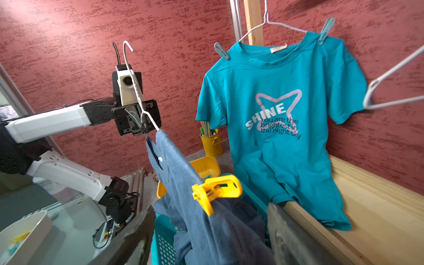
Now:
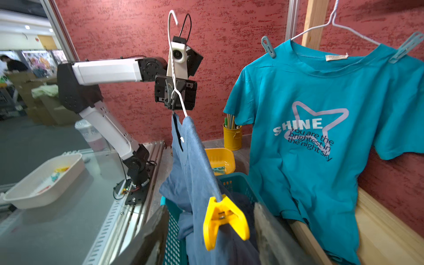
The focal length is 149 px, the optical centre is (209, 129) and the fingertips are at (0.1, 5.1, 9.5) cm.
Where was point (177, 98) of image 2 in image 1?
[146, 120]
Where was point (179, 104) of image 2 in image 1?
[150, 125]
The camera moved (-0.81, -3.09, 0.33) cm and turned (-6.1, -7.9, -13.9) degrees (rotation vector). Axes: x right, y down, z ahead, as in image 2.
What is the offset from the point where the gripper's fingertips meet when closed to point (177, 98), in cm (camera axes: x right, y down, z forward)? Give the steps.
In image 1: (146, 120)
Lens distortion: small
Corrected for the turn = (146, 120) rotated by (6.1, 7.9, 13.9) degrees = (174, 93)
Shift in y = 93 - 98 = -5 px, too small to triangulate
Depth by eye: about 31.9 cm
Right of the camera: about -6.9 cm
Down from the camera: about -6.3 cm
From the fingertips = (right, down, depth) - fingertips = (-6.9, -6.3, 31.9) - (0.1, 5.1, 9.5) = (-7.0, -11.4, 22.4) cm
Is that point where the fingertips would close? no
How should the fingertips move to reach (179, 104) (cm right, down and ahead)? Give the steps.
In image 1: (150, 125)
Lens distortion: small
Corrected for the turn = (150, 125) rotated by (6.1, 7.9, 13.9) degrees = (176, 98)
Shift in y = 98 - 104 = -6 px, too small to triangulate
Depth by eye: about 33.1 cm
Right of the camera: about -6.7 cm
Down from the camera: about -5.2 cm
From the fingertips = (right, down, depth) - fingertips = (-6.7, -5.2, 33.1) - (0.1, 5.1, 9.5) = (-6.8, -10.3, 23.6) cm
Is that point where the fingertips would close? no
